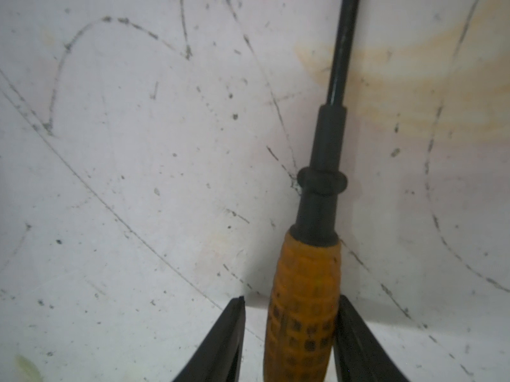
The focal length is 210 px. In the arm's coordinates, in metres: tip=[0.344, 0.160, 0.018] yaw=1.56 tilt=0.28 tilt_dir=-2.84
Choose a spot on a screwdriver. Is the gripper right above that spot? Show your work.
Screwdriver: at (315, 212)
Where the gripper would land: (286, 310)
Error right in the picture: about 0.010 m
Error up in the picture: about 0.047 m
Picture right, in the arm's axes = (cos(yaw), sin(yaw)) = (cos(1.56), sin(1.56)) = (0.011, 1.000)
Picture up, in the arm's axes = (-sin(yaw), cos(yaw)) = (-1.000, 0.011)
Move = error right * picture right + error up * picture up = 0.010 * (0.011, 1.000) + 0.047 * (-1.000, 0.011) = (-0.047, 0.011) m
New position = tip + move = (0.344, 0.160) + (-0.047, 0.011) = (0.297, 0.171) m
Length of the move = sqrt((-0.047)^2 + 0.011^2) = 0.048 m
Lined up (within 0.02 m)? 0.048 >= 0.02, so no
